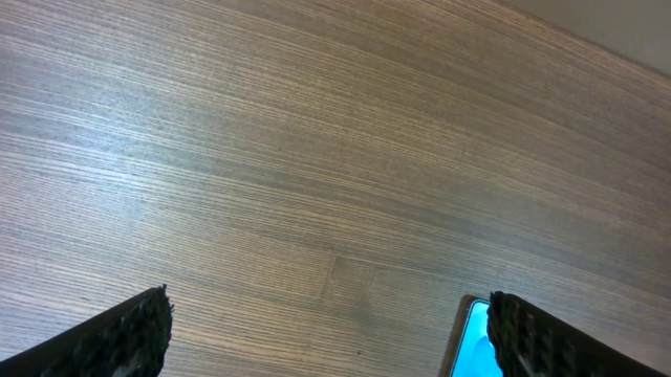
**Whether the phone is to the gripper's right.**
Yes

**How far off is the phone from whoever took this picture in centimetres?**
31.5 centimeters

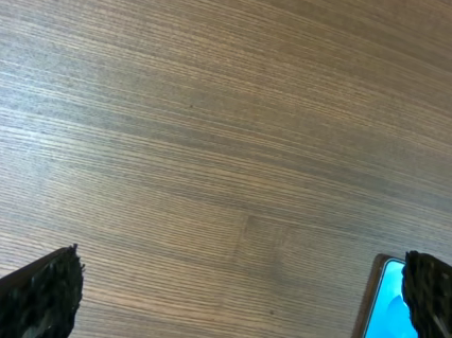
**Whether the phone is to the gripper's right.**
Yes

**How far off is the phone from whoever took this picture in centimetres?**
31.5 centimeters

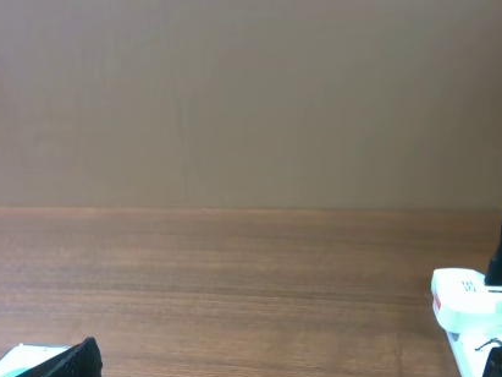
**Whether the phone is to the gripper's right.**
No

**How far off is the phone from whoever took this picture in centimetres?**
35.3 centimeters

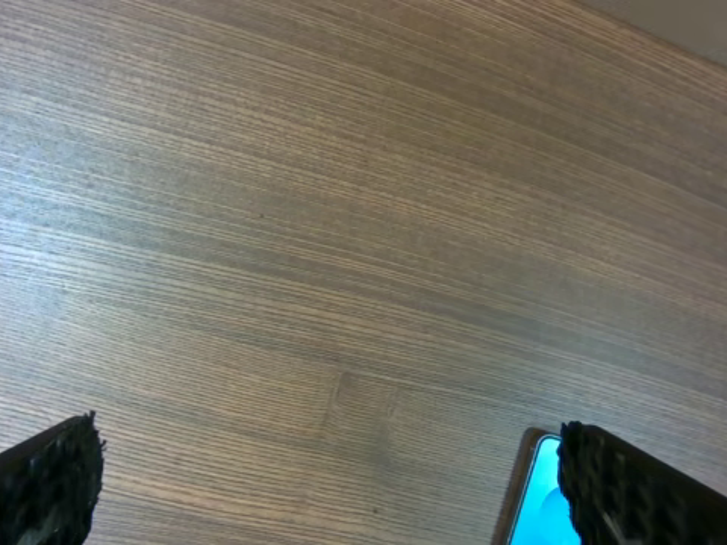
**Whether the phone is to the gripper's right.**
Yes

**How far off is the phone from whoever took this picture in centimetres?**
31.4 centimeters

